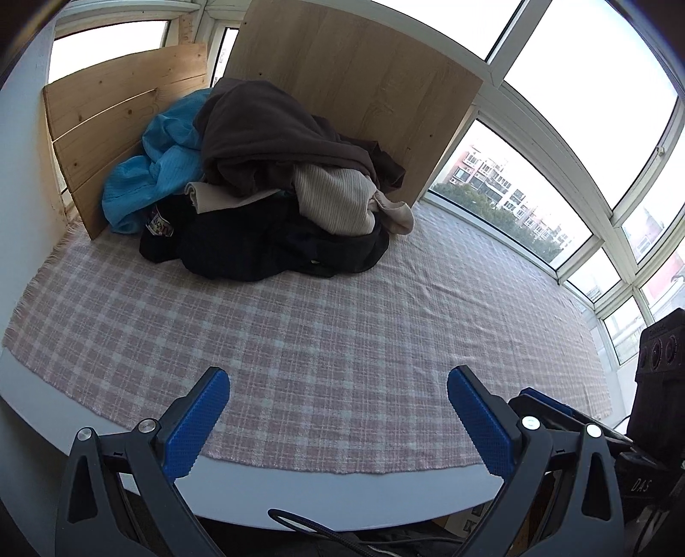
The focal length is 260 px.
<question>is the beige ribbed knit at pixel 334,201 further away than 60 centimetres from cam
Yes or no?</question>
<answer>no</answer>
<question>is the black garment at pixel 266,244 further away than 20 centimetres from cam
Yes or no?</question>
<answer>yes</answer>
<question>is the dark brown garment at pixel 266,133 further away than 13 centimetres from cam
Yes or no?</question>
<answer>yes</answer>
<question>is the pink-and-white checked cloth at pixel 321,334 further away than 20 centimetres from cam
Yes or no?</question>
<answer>yes</answer>
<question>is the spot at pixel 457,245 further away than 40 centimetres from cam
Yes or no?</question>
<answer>yes</answer>
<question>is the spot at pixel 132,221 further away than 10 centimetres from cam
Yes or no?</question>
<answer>yes</answer>
